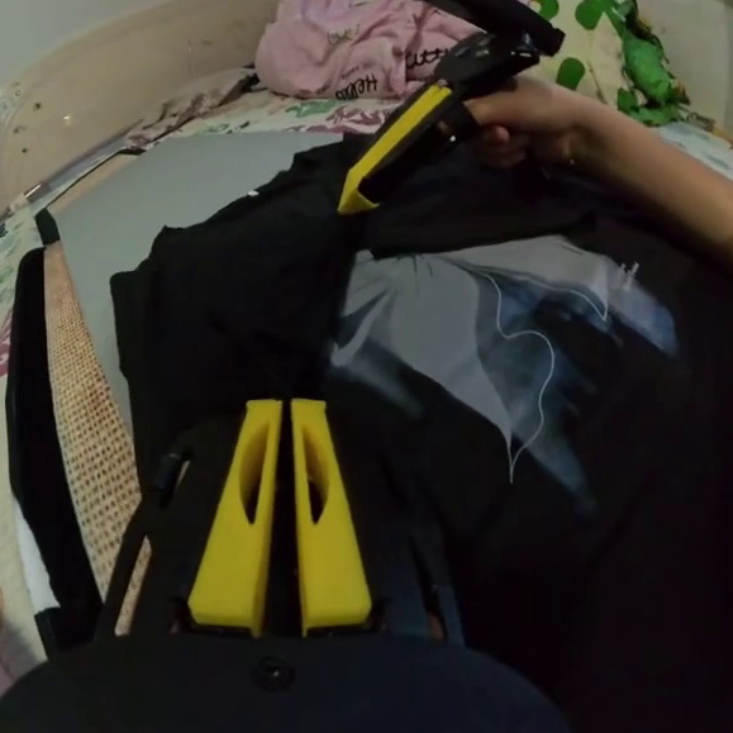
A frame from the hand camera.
closer one? the surface at (486, 298) / the surface at (460, 247)
the surface at (486, 298)
camera to the surface at (253, 385) distance pls
~28.5 cm
Which has more distance from the camera: the surface at (333, 163) or the surface at (537, 471)?
the surface at (333, 163)
hey which is further back, the surface at (53, 479) or the surface at (118, 325)
the surface at (118, 325)
